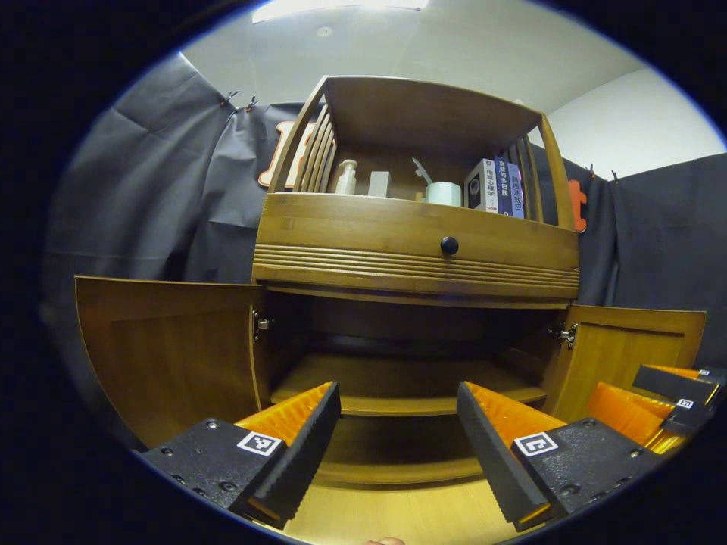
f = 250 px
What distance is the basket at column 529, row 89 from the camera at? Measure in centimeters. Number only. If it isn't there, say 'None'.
None

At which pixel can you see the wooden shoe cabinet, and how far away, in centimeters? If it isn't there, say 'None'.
column 416, row 241, 31.8 cm

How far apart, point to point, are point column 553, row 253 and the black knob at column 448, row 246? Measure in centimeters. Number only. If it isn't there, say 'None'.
20.2

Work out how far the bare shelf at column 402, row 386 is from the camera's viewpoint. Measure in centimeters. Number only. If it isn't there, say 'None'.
41.1

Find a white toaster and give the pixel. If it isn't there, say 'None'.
None

